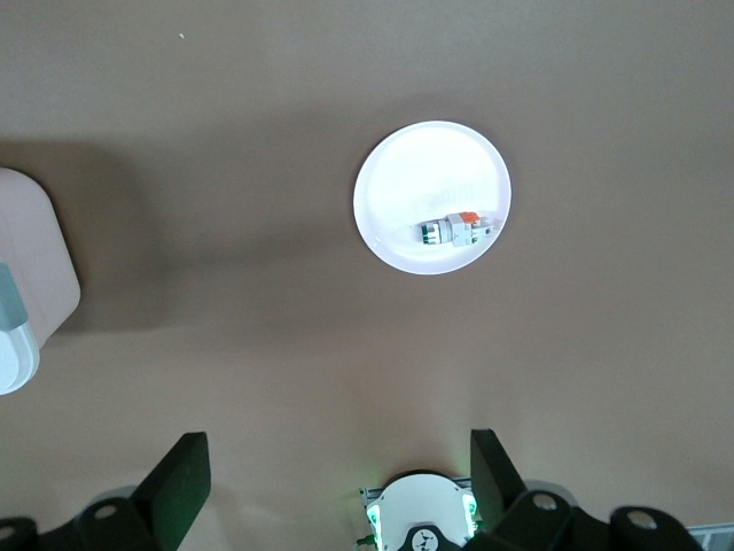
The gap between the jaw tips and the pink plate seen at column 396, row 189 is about 40 centimetres.
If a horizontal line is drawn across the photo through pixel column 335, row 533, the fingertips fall above it.
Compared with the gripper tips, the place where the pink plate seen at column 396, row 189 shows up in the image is higher.
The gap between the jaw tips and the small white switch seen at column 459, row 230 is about 39 centimetres.
